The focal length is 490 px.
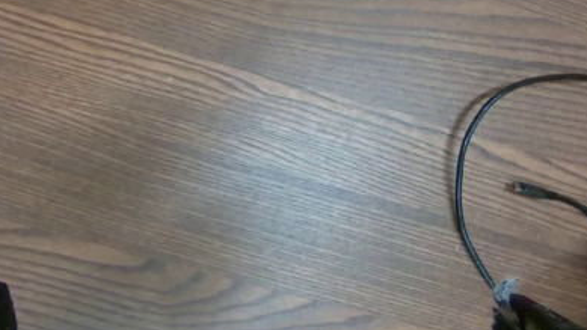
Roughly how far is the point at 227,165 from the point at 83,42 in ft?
0.489

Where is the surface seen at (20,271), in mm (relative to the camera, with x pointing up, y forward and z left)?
(-81, 360, 207)

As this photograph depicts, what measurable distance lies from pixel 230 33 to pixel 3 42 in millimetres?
177

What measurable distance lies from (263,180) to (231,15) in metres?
0.136

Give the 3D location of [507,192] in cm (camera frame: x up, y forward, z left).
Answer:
(-2.2, 42.6, -18.0)

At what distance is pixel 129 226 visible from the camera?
1.228 feet

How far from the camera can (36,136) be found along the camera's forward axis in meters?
0.365

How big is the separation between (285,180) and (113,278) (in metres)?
0.153

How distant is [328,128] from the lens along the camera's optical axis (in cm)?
40.3

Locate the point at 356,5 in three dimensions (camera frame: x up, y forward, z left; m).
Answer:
(0.135, 0.411, -0.053)

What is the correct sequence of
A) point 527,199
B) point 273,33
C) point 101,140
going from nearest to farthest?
point 101,140 → point 273,33 → point 527,199

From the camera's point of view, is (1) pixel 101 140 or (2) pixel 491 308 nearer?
(1) pixel 101 140

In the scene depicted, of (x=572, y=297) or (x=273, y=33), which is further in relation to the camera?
(x=572, y=297)

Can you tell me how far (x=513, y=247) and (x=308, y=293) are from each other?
0.178m

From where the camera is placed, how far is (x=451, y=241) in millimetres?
417

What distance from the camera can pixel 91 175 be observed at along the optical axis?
0.371 m

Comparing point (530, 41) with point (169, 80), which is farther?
point (530, 41)

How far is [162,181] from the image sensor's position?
379 mm

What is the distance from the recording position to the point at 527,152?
0.431 meters

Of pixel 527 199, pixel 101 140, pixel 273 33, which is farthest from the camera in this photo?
pixel 527 199

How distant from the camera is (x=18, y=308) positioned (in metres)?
0.359

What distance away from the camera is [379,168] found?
40.8 centimetres

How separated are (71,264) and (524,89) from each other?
400 mm
